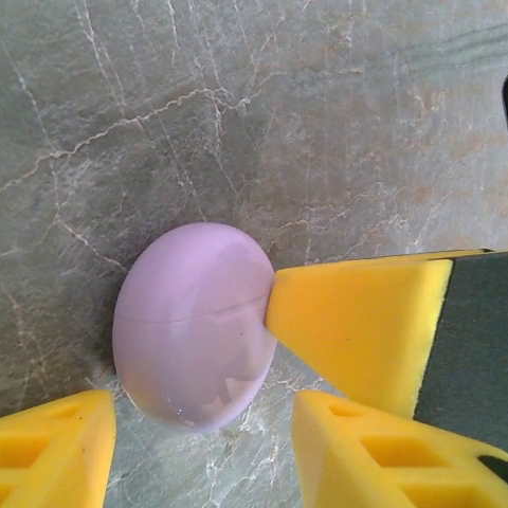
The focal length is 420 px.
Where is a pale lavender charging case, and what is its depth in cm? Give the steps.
Location: (194, 346)
Opposite edges: (194, 223), (194, 430)
Span in the image = 430 − 223 = 207 px
True span ≈ 4.8 cm
Distance from the camera = focal length × true span / span in the image = 420 × 4.8 / 207 = 9.7 cm
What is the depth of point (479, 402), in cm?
7.6
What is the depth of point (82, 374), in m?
0.092
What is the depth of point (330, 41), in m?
0.151
